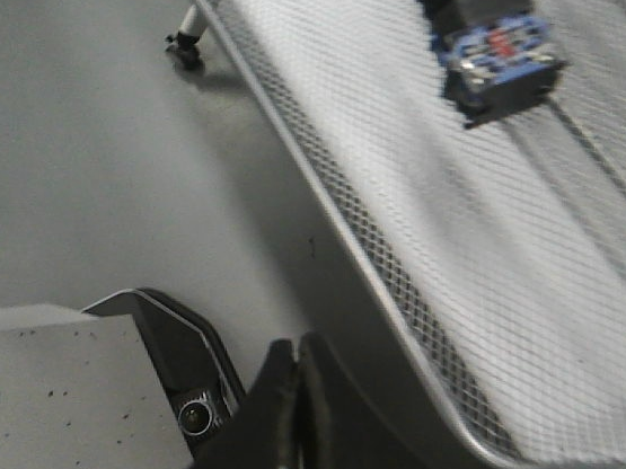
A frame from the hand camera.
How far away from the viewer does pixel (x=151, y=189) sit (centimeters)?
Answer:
112.2
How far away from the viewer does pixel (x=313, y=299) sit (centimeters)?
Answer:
101.5
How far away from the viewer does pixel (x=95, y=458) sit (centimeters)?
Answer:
58.5
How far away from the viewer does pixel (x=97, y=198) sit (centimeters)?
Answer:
112.6
